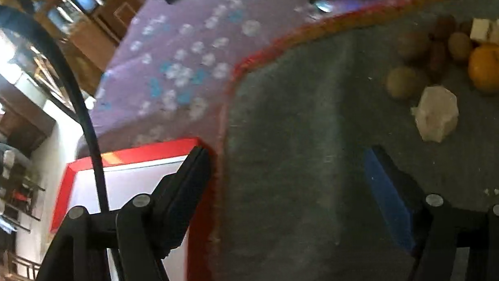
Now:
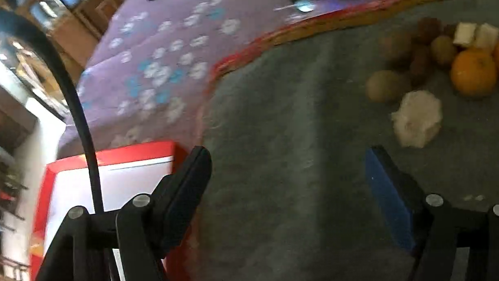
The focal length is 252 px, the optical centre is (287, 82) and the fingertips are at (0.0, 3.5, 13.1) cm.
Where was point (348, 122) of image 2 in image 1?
[369, 118]
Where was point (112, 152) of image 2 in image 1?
[132, 151]
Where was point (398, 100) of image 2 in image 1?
[416, 96]
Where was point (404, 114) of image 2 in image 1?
[422, 109]
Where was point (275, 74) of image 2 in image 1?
[297, 72]
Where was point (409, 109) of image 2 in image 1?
[427, 104]
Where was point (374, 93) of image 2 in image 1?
[393, 89]
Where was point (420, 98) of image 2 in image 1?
[437, 94]
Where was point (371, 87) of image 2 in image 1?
[390, 83]
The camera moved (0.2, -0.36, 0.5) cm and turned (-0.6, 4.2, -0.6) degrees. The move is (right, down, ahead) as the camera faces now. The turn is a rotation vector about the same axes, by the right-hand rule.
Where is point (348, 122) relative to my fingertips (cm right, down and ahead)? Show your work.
Match in image 1: (369, 118)
Lens distortion: small
With the camera's turn undone = (369, 118) rotated by (0.6, -4.2, 0.6) degrees = (349, 115)
Shift in y = 115 - 122 = -7 px, too small to triangulate
Depth ≈ 16.1 cm
Right of the camera ≈ 4.1 cm
Down from the camera ≈ 2.7 cm
Offset = (right, down, depth) - fingertips = (4.1, 2.7, 16.1) - (0.0, 3.5, 13.1) = (4.1, -0.8, 3.0) cm
Between the fingers? no
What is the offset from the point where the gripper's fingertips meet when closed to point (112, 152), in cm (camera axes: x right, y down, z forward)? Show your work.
Match in image 1: (132, 151)
Lens distortion: too large to triangulate
Depth ≈ 18.5 cm
Right of the camera ≈ -16.2 cm
Down from the camera ≈ 6.5 cm
Offset = (right, down, depth) - fingertips = (-16.2, 6.5, 18.5) - (0.0, 3.5, 13.1) = (-16.2, 3.0, 5.4) cm
Between the fingers? no
